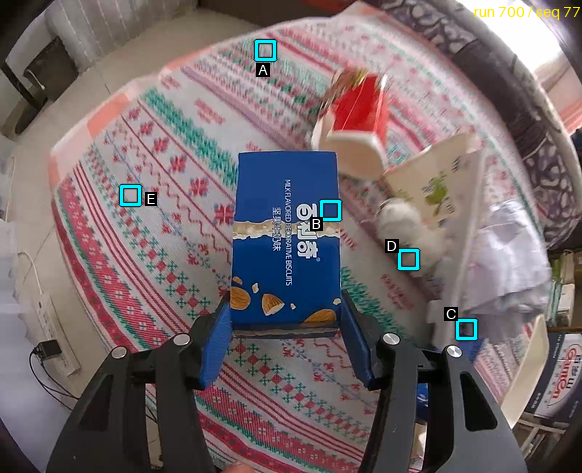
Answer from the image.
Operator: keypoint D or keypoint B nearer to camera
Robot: Keypoint B
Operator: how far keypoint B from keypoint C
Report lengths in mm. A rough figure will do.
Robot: 133 mm
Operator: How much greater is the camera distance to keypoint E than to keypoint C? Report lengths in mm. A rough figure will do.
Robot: 31 mm
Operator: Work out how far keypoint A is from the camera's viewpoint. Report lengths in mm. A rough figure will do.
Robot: 184 mm
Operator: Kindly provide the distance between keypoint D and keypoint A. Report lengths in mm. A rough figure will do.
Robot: 257 mm
